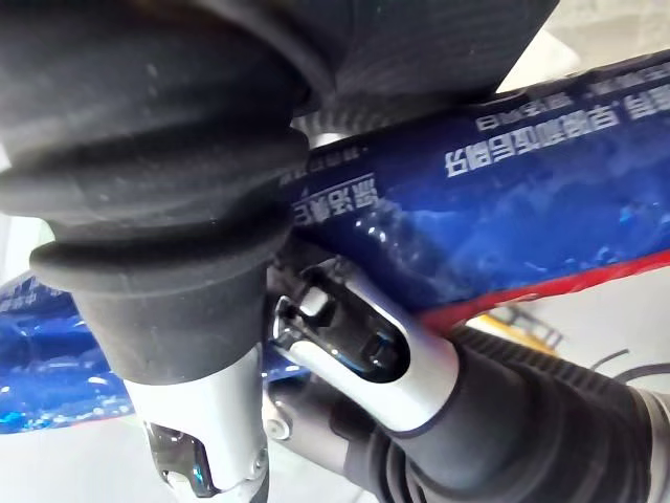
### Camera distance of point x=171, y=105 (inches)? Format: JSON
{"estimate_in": 1.8}

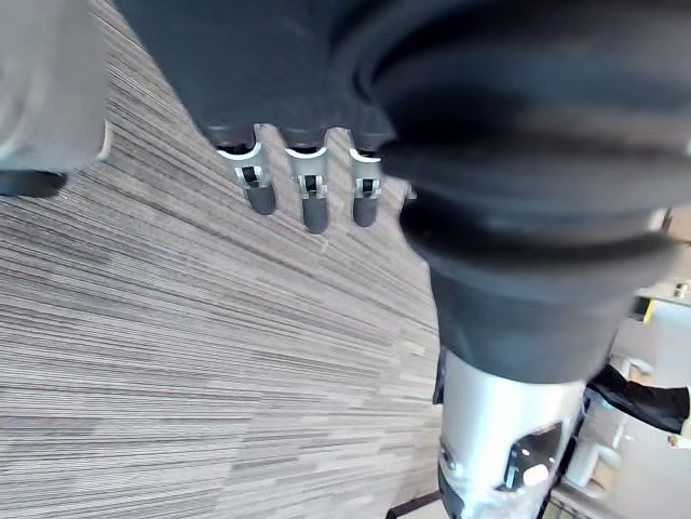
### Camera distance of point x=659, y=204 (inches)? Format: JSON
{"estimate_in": 2.5}

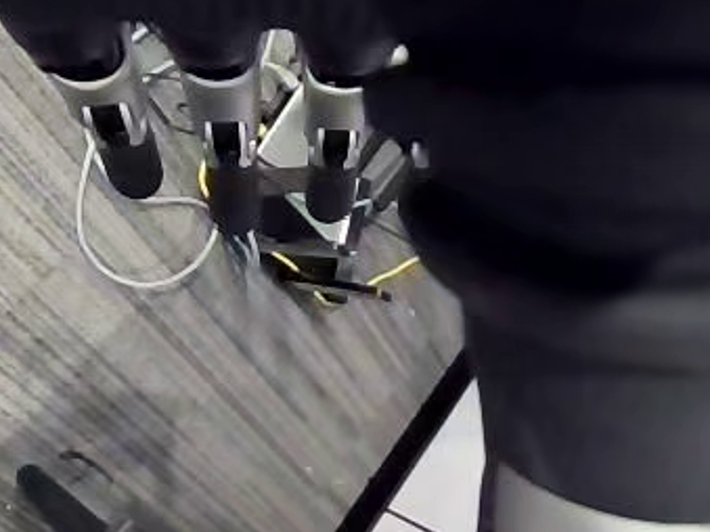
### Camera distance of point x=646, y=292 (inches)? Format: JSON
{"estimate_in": 2.5}

